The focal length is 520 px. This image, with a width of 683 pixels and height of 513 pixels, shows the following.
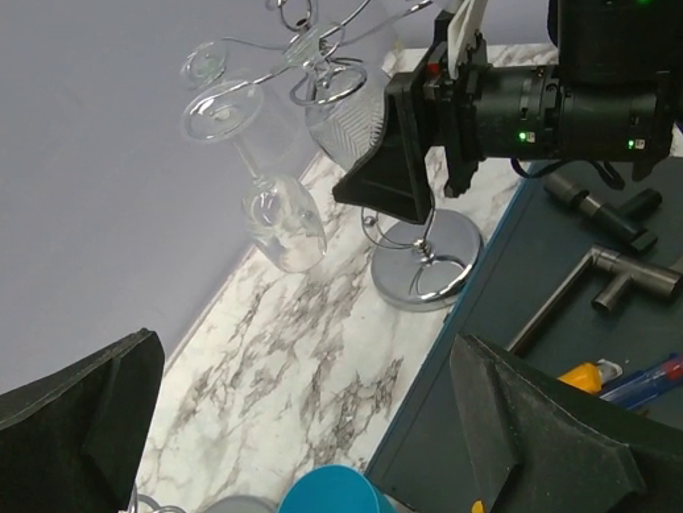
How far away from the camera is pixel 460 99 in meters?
0.317

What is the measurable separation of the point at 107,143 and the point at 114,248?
0.134m

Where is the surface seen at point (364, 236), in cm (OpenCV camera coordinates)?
(3.2, -2.7, 73.6)

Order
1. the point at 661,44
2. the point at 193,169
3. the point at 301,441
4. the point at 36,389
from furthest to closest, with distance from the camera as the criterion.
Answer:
the point at 193,169 > the point at 301,441 > the point at 661,44 > the point at 36,389

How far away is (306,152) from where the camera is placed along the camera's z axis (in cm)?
88.9

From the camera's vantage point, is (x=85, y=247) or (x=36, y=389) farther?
(x=85, y=247)

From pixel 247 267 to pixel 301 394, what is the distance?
0.257 meters

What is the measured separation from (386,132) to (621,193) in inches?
13.76

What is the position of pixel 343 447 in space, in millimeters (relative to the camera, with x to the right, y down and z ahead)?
(2, 211, 560)

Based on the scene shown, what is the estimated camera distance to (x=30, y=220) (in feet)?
1.920

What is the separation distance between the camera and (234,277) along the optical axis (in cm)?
80.6

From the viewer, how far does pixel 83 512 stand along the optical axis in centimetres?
10.1

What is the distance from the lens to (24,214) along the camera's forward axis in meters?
0.579

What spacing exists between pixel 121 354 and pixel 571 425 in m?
0.099

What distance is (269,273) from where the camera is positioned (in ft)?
2.545

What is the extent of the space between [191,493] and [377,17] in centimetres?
84.5

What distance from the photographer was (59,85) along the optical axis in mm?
582

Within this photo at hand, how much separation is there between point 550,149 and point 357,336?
378mm

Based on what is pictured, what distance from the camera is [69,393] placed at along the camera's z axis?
9.7cm

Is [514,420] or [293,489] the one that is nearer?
[514,420]

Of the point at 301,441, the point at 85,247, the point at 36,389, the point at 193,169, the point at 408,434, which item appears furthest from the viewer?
the point at 193,169

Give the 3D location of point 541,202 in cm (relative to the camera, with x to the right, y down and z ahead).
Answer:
(22.5, -6.0, 58.9)

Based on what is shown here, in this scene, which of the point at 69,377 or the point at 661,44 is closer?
the point at 69,377
